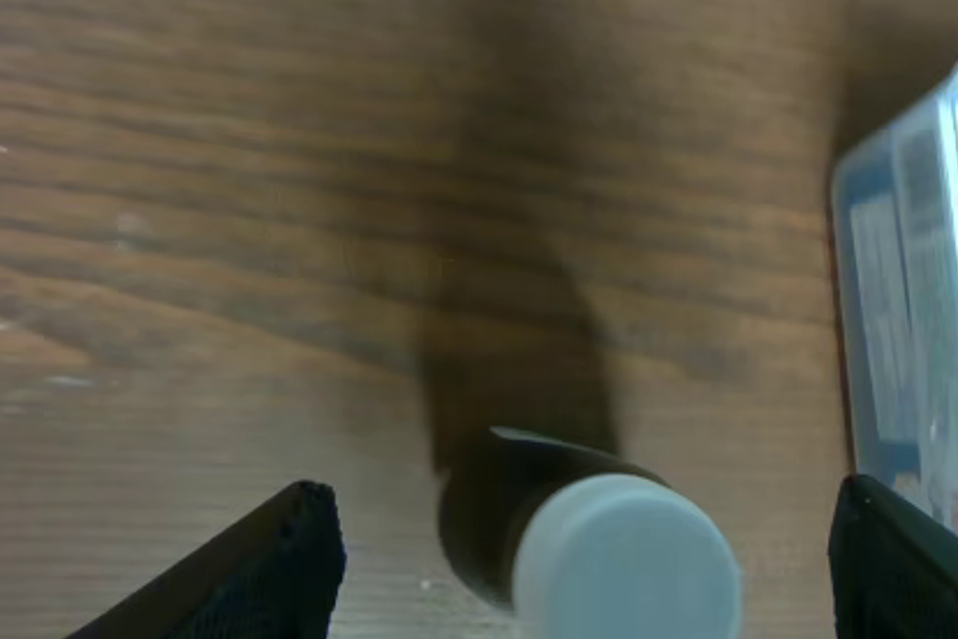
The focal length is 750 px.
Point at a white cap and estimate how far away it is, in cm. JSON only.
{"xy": [625, 582], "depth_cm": 10.1}
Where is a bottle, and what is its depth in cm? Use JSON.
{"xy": [579, 542], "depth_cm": 10.1}
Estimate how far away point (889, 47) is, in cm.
25.9
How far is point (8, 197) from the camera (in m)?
0.20
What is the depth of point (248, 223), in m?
0.21
